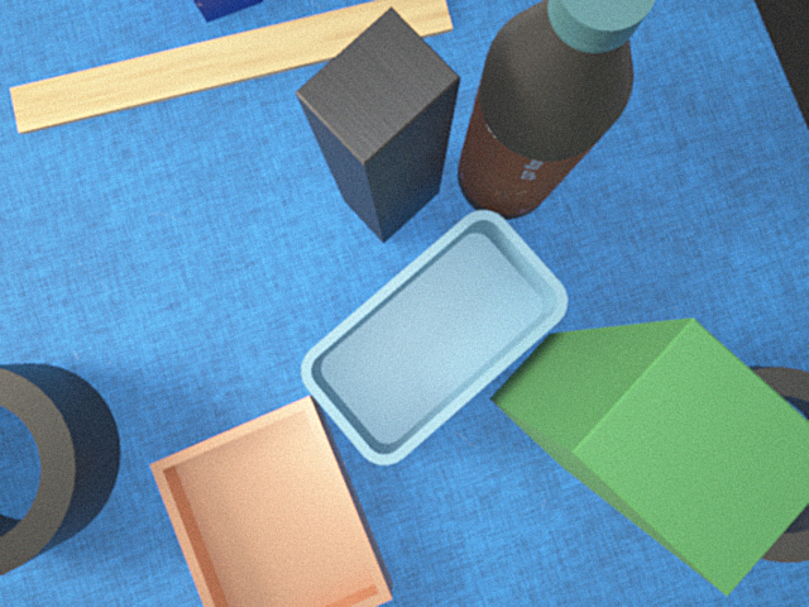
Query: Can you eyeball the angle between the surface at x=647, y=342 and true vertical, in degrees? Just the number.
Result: 0
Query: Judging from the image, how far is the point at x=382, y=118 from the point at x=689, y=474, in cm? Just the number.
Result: 15.2
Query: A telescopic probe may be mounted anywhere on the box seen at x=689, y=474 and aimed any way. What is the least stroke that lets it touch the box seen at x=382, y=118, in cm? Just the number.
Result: 11.0
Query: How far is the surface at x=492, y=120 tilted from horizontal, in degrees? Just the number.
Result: 90
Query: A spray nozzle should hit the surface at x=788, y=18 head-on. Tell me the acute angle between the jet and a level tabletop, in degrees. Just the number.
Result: 0
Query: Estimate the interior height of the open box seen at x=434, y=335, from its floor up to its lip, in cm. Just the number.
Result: 3.6
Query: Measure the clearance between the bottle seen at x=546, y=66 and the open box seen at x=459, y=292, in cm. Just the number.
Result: 0.7
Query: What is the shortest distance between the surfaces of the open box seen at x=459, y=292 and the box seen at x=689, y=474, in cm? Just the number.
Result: 0.7
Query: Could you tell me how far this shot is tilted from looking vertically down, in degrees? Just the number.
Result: 4
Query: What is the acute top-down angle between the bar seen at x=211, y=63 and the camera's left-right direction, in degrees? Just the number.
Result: 14
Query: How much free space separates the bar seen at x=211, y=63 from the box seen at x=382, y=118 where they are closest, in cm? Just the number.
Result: 6.8
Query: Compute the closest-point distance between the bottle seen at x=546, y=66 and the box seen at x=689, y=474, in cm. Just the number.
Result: 7.4
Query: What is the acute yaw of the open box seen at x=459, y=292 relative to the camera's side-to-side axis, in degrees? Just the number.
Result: 41
